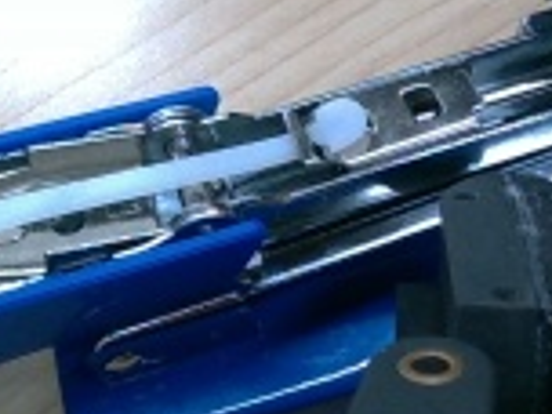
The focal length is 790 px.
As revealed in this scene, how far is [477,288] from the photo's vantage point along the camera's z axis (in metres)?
0.065

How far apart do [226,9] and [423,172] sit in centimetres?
8.0

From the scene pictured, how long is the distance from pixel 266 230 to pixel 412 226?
2.0 cm

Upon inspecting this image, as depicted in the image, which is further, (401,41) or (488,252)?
(401,41)

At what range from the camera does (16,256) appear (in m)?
0.096

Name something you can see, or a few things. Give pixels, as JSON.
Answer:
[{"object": "open stapler", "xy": [423, 248]}]

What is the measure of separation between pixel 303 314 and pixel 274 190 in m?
0.020

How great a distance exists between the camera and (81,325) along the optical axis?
99 millimetres

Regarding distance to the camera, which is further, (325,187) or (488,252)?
(325,187)

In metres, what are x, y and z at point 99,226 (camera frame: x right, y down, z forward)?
(-0.020, 0.002, 0.097)

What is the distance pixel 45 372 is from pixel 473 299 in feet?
0.253

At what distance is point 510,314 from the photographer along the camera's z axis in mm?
62

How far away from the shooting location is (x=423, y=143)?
0.100 meters

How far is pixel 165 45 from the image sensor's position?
16.0cm

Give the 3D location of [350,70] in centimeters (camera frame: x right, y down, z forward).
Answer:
(1.5, -2.6, 15.2)

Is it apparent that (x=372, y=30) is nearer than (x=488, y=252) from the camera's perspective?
No

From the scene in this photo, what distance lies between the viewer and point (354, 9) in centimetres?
16.2

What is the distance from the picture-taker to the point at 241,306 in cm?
10.4
